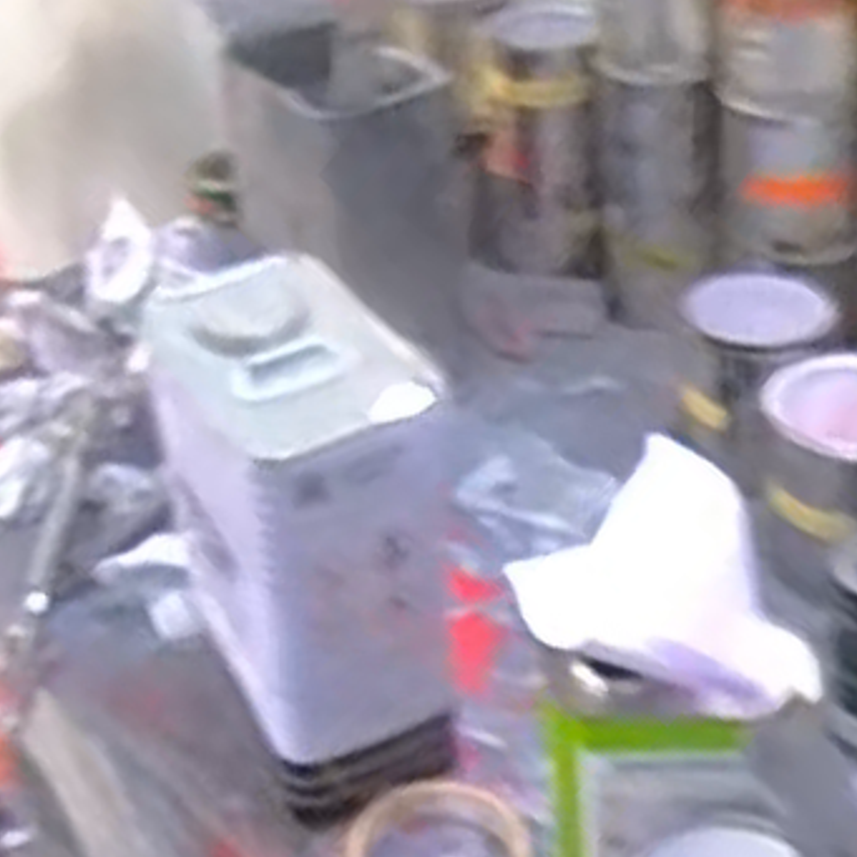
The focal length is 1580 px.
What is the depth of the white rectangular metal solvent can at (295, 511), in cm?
83.9
